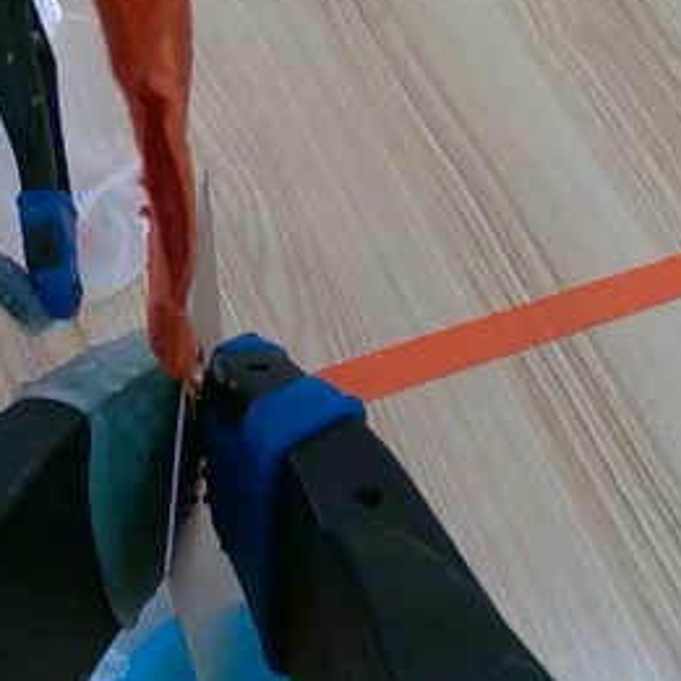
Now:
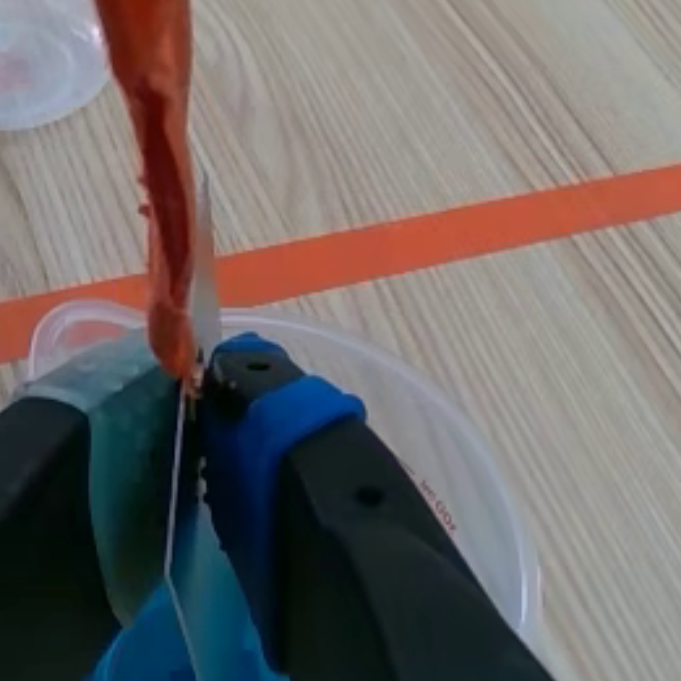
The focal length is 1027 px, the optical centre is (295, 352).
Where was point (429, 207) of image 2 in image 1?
[405, 336]
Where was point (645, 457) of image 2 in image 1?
[563, 541]
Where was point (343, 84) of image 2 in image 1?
[340, 226]
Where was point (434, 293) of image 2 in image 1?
[406, 413]
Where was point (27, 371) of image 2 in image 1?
hidden
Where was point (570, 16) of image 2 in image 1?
[536, 133]
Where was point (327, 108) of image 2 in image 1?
[327, 250]
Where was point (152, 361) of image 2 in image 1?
on the gripper
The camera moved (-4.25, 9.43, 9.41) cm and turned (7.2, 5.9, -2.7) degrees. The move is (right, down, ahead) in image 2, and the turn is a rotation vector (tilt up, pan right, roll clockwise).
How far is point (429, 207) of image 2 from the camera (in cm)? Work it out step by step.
In image 1: (405, 336)
Lens distortion: small
Without the rotation = (405, 336) rotated by (-7.2, -5.9, 2.7) degrees = (297, 468)
Disparity in y = 468 − 207 = 261 px
Pixels from centre = 468 − 352 = 116 px
Depth = (focal length × move down − pixels from centre × move ahead) ÷ disparity = (1027 × 9.43 − 116 × 9.41) ÷ 261 = (9684.61 − 1091.56) ÷ 261 = 8593.05 ÷ 261 = 32.9 cm
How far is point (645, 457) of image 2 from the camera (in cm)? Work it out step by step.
In image 1: (563, 541)
Lens distortion: small
Without the rotation = (563, 541) rotated by (-7.2, -5.9, 2.7) degrees = (447, 683)
Disparity in y = 683 − 457 = 226 px
Pixels from centre = 683 − 352 = 331 px
Depth = (focal length × move down − pixels from centre × move ahead) ÷ disparity = (1027 × 9.43 − 331 × 9.41) ÷ 226 = (9684.61 − 3114.71) ÷ 226 = 6569.9 ÷ 226 = 29.1 cm
